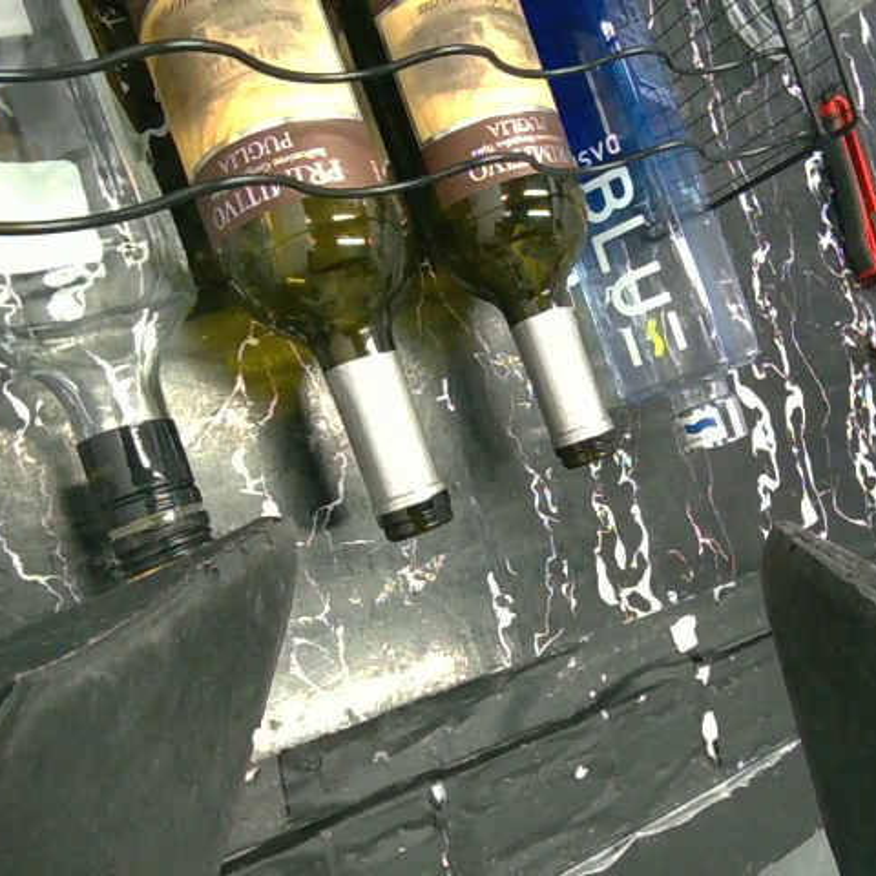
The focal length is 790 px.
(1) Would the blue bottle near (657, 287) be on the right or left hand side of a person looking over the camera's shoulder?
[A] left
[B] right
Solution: B
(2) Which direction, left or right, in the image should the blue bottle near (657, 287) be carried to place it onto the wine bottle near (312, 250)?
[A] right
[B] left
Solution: B
